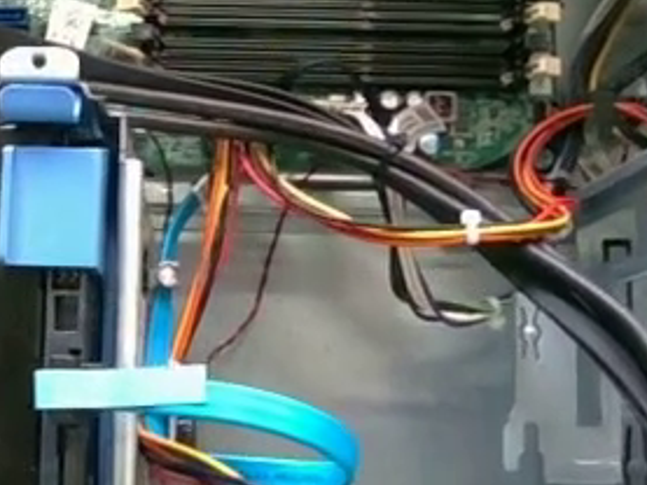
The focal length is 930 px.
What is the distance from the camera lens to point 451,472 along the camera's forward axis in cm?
35.4

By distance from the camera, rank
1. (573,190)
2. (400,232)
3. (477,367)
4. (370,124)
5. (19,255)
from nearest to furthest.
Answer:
(19,255) < (400,232) < (370,124) < (573,190) < (477,367)

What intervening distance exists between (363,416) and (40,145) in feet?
0.634

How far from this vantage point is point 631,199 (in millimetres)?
307

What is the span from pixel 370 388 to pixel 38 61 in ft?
0.652

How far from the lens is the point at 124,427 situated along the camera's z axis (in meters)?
0.200

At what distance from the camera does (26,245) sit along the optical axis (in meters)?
0.192

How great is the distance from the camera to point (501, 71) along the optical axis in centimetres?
35.7

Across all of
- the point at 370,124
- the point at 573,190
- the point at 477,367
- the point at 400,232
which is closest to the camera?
the point at 400,232

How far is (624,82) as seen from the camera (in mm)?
355

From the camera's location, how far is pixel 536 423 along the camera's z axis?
30.1 centimetres

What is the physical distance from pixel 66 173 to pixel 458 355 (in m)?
0.206

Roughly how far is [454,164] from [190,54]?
0.347ft

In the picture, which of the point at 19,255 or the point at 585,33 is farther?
the point at 585,33

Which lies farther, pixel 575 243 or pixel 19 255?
pixel 575 243

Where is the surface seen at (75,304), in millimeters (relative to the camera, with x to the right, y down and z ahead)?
(-54, 14, 198)

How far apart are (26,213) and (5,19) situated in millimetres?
170

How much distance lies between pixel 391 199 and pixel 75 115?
0.414 ft

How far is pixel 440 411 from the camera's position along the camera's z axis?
0.357 metres

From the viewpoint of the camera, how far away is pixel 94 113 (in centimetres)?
20.6

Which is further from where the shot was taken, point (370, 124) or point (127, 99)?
point (370, 124)

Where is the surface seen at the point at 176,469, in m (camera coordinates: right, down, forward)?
(-0.038, 0.060, 0.236)

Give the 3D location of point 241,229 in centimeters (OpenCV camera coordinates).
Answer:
(-3.2, -0.5, 36.0)
